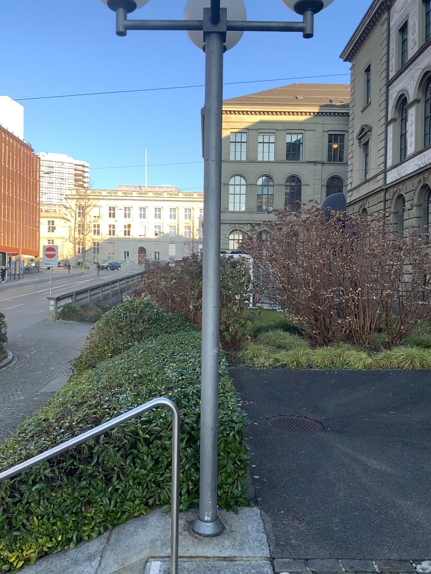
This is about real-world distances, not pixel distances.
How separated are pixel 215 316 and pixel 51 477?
70.5 inches

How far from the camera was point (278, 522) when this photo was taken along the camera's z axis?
10.3 feet

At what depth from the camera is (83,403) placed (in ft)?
13.8

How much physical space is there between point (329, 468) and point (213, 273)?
7.19 ft

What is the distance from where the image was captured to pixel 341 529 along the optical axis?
306 cm

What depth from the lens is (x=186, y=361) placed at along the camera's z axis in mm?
4992

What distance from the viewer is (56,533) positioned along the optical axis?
333cm

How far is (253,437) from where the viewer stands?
16.0 ft

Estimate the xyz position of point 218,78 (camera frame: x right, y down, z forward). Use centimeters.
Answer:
(2, -125, 294)

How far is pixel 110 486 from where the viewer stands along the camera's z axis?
3396mm

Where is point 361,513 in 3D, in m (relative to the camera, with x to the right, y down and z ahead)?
(1.00, 1.59, 3.26)

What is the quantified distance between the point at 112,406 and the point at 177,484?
991mm

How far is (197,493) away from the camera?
310 centimetres

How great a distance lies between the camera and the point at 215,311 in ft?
9.88

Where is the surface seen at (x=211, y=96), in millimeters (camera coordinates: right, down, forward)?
(-22, -1130, 2922)

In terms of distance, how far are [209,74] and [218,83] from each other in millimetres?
96

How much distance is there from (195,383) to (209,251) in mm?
1778

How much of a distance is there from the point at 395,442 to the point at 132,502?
2.71 meters
